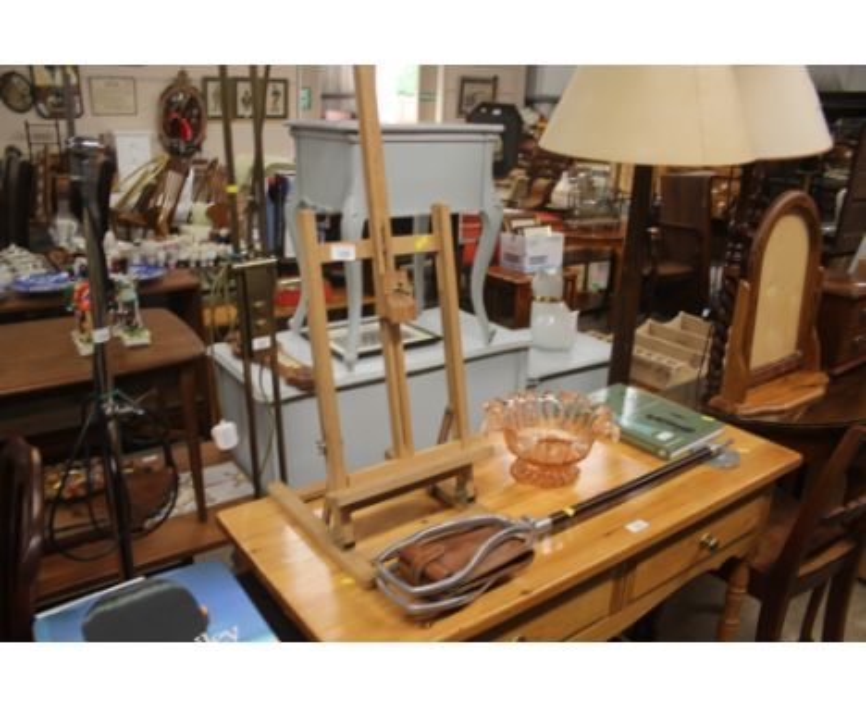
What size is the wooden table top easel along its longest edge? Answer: Best guess, 2.5 ft.
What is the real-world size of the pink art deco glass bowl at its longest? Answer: Around 0.7 ft, longest side.
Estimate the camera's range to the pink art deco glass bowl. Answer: Maybe 6.2 ft.
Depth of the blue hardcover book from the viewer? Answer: Looks like 5.0 ft.
